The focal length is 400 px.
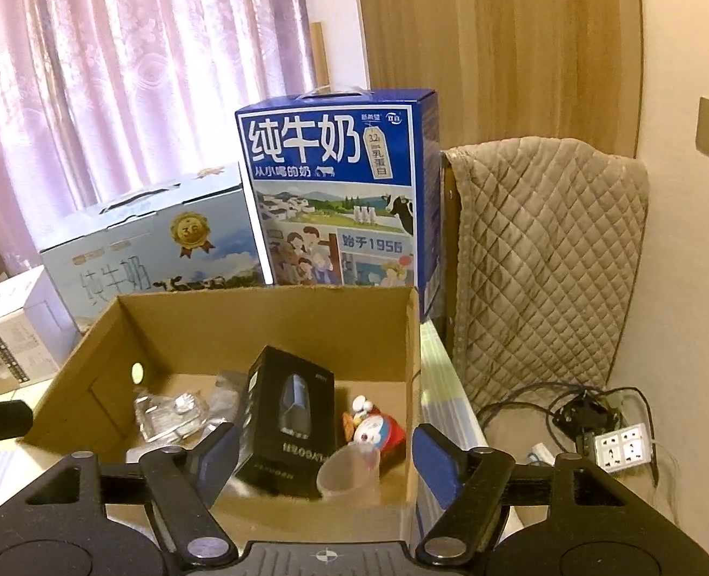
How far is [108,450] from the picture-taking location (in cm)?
36.2

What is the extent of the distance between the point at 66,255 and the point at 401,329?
1.326ft

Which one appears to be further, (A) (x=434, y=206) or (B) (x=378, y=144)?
(A) (x=434, y=206)

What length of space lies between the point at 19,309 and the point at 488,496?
0.599 meters

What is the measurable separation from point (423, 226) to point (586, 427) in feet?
1.899

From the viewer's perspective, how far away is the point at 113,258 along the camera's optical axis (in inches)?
16.83

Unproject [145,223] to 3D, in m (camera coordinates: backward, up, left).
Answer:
(-0.420, 0.080, 0.239)

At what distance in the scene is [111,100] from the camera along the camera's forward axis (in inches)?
42.88

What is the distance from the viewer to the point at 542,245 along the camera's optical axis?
0.590 m

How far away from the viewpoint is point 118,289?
1.478 feet

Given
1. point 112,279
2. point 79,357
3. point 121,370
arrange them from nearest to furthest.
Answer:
point 79,357 < point 121,370 < point 112,279

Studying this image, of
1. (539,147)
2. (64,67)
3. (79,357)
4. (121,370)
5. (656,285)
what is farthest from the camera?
(64,67)

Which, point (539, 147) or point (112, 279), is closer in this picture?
point (112, 279)

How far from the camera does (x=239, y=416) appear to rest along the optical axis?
0.348m

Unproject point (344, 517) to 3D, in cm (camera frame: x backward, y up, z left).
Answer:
(-20.7, -13.1, 0.4)

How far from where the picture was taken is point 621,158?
0.571m

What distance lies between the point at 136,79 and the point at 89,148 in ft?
0.959

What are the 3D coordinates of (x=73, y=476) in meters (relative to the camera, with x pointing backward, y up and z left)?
(-0.066, -0.040, 0.062)

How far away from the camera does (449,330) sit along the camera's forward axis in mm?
647

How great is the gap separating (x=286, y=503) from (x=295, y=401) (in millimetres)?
151

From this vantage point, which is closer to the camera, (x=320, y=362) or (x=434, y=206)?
(x=320, y=362)

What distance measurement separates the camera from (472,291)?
2.011ft

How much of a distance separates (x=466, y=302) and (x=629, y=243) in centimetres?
35.5
